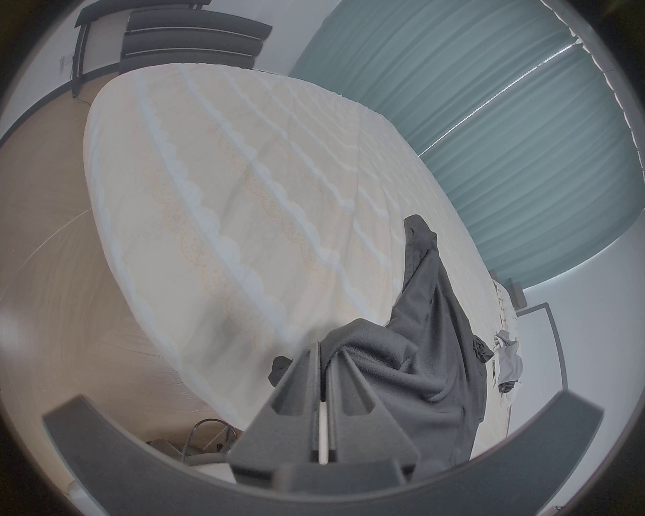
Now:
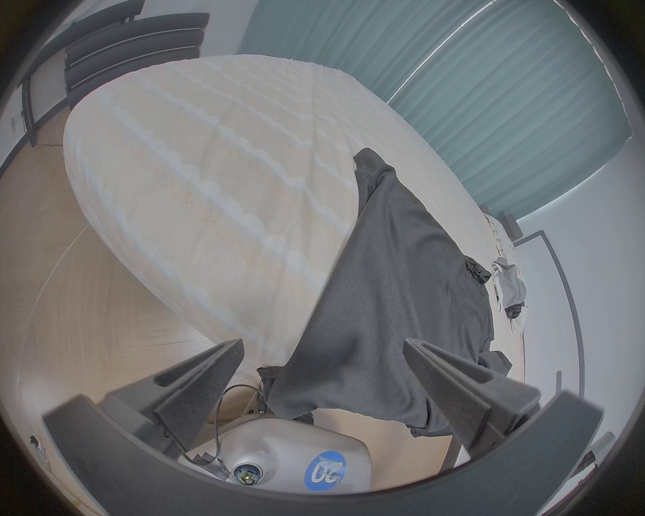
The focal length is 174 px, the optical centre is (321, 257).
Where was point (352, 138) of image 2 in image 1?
[390, 200]
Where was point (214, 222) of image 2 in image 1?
[228, 301]
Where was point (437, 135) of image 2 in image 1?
[460, 195]
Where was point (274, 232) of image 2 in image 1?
[297, 322]
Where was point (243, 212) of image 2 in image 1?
[265, 292]
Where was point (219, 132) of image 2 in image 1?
[254, 171]
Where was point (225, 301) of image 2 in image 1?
[227, 394]
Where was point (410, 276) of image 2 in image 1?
[423, 370]
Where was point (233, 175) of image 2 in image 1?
[261, 236]
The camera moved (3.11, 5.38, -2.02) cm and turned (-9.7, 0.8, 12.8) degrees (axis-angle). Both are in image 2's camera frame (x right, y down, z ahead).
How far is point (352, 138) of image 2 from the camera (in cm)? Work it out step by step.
In image 1: (390, 200)
Lens distortion: too large to triangulate
Depth ≈ 30.6 cm
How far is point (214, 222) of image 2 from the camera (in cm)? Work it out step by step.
In image 1: (228, 301)
Lens distortion: too large to triangulate
Depth ≈ 13.1 cm
